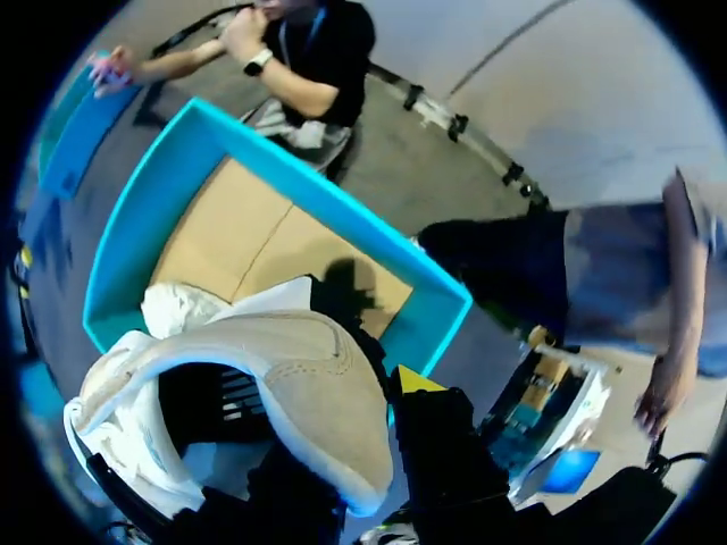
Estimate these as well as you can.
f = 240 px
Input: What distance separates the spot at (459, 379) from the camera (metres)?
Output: Somewhere near 0.399 metres.
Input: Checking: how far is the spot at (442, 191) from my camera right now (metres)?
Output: I'd estimate 1.231 metres.
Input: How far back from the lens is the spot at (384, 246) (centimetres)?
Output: Its depth is about 24.3 centimetres.
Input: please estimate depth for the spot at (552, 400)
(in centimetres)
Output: I'd say 87.1 centimetres.
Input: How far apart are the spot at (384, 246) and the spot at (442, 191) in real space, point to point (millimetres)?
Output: Around 1140 millimetres, point to point.
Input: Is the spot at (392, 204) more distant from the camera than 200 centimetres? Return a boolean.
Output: False
